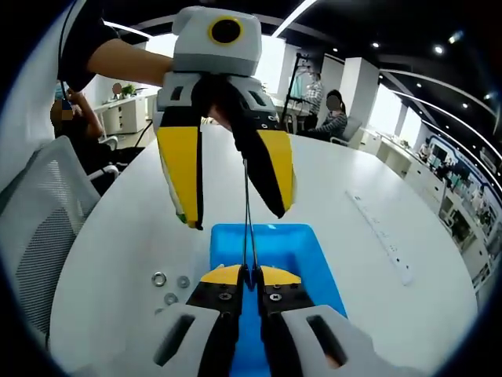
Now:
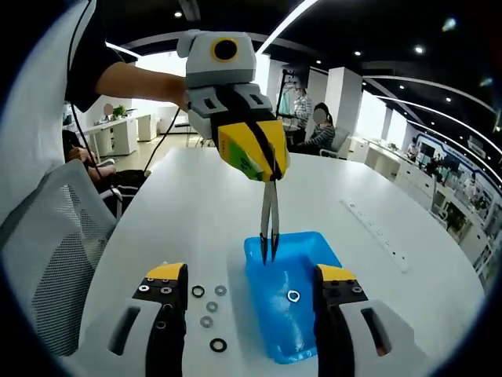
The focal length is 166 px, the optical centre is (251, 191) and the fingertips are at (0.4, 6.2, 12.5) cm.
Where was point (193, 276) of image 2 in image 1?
[158, 262]
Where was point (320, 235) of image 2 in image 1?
[311, 229]
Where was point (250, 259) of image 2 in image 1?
[215, 250]
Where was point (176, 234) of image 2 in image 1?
[153, 216]
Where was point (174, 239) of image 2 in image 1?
[149, 221]
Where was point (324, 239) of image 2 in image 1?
[314, 235]
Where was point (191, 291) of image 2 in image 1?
[152, 279]
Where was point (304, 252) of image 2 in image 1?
[291, 248]
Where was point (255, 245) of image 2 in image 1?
[225, 234]
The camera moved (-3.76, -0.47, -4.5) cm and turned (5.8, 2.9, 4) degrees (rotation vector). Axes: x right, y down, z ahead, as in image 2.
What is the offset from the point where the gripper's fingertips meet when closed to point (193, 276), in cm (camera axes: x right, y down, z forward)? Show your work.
Match in image 1: (158, 262)
Lens distortion: too large to triangulate
Estimated depth ≈ 20.3 cm
Right of the camera ≈ -8.2 cm
Down from the camera ≈ 11.9 cm
Offset = (right, down, depth) − fingertips = (-8.2, 11.9, 20.3) − (0.4, 6.2, 12.5) = (-8.6, 5.7, 7.8) cm
Between the fingers? no
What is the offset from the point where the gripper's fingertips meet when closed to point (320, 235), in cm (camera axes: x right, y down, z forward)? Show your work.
Match in image 1: (311, 229)
Lens distortion: too large to triangulate
Estimated depth ≈ 23.4 cm
Right of the camera ≈ 10.6 cm
Down from the camera ≈ 6.7 cm
Offset = (right, down, depth) − fingertips = (10.6, 6.7, 23.4) − (0.4, 6.2, 12.5) = (10.2, 0.5, 10.9) cm
Between the fingers? no
